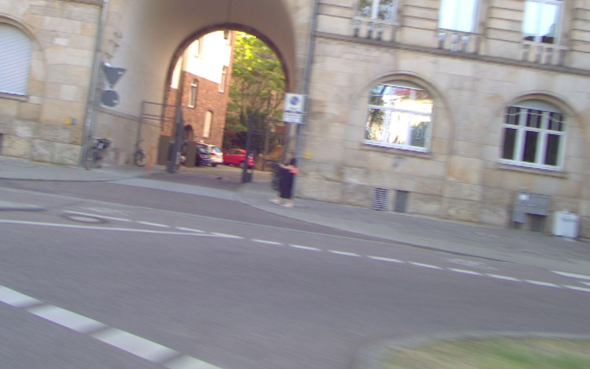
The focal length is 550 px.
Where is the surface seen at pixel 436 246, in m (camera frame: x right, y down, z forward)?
(3.04, 1.27, 12.10)

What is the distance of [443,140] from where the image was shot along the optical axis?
62.5 ft

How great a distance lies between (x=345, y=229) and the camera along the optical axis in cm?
1264

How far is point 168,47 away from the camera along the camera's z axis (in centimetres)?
2772

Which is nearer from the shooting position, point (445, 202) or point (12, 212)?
point (12, 212)

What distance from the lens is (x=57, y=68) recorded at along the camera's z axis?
708 inches

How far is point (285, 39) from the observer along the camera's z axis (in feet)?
85.4

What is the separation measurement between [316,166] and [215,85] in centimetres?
3024

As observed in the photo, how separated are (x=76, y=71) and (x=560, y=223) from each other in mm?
17132

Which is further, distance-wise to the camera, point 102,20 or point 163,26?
point 163,26

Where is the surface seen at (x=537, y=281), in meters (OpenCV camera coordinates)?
(4.20, 1.61, 9.82)

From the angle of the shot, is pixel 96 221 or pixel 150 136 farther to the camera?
pixel 150 136

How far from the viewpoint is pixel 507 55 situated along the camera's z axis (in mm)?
18816

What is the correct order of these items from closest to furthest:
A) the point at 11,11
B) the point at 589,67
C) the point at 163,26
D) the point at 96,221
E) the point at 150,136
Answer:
the point at 96,221
the point at 11,11
the point at 589,67
the point at 163,26
the point at 150,136

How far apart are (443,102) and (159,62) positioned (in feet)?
48.8

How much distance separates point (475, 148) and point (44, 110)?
1475 centimetres

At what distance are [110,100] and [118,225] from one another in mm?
11146

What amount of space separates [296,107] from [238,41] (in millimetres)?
38130

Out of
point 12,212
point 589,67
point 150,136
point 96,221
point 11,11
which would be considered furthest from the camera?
point 150,136

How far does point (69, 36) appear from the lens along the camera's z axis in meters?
17.9

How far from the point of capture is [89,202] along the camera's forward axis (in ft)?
36.9

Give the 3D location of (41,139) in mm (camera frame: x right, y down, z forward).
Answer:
(-8574, -1479, 17993)

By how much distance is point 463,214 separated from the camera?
1897 centimetres
